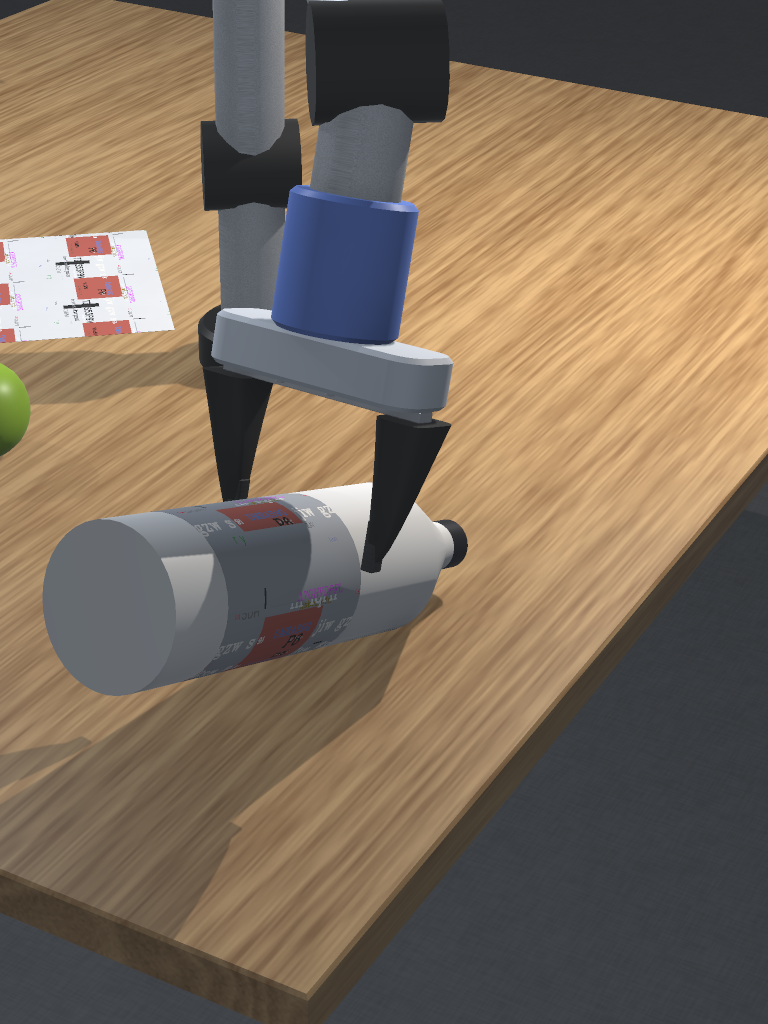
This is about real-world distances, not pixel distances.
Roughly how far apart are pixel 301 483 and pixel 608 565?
223 millimetres

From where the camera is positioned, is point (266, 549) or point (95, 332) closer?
point (266, 549)

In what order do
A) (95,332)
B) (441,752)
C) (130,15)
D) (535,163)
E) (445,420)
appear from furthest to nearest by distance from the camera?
(130,15)
(535,163)
(95,332)
(445,420)
(441,752)

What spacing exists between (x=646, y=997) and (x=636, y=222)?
84.2 cm

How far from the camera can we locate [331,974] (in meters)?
0.96

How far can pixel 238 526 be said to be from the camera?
3.411 ft

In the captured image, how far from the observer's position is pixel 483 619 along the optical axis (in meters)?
1.23

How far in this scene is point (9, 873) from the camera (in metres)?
1.02

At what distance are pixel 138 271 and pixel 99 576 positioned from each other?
725 mm

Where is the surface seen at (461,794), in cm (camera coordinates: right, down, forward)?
(4.1, 15.1, 108.2)

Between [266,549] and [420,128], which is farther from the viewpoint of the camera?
[420,128]

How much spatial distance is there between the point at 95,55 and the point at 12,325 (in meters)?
0.70

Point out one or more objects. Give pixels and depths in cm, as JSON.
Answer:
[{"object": "bottle", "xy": [232, 585], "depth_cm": 101.2}]

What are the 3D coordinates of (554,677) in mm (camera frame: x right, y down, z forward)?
(99, 96, 1178)

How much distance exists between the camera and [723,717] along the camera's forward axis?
257.7 cm

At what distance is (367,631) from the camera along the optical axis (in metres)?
1.14

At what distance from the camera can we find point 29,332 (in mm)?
1578

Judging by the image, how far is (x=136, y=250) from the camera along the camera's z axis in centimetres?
172.4
